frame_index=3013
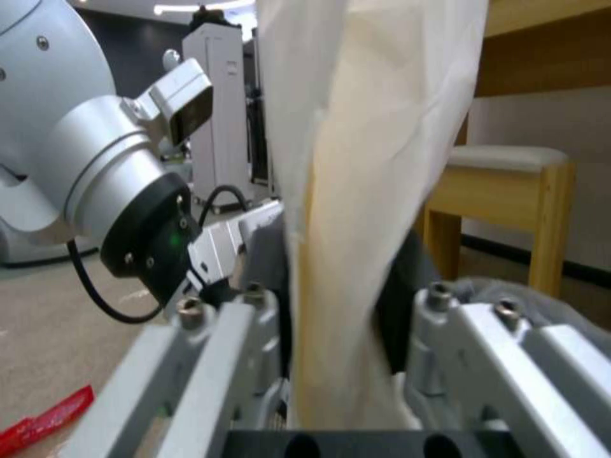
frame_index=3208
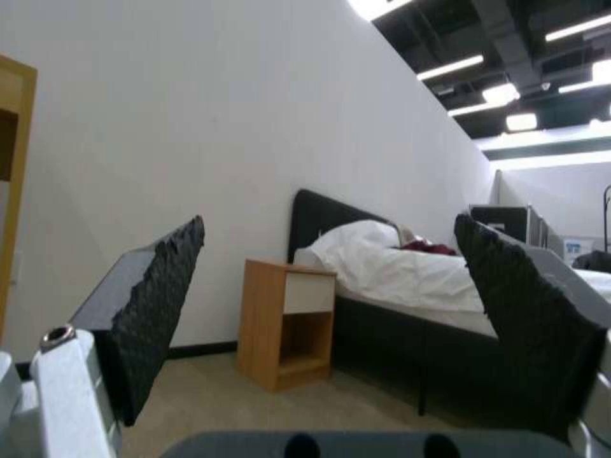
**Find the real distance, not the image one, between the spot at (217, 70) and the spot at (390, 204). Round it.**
172 cm

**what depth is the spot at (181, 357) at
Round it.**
157 cm

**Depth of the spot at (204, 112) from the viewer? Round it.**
159 cm

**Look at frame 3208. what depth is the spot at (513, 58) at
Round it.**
433 cm

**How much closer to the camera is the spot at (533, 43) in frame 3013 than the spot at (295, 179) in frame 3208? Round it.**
89 cm

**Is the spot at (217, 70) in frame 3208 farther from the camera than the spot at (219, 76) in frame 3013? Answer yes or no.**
no

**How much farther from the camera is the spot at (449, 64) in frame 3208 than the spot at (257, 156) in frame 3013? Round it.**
184 cm

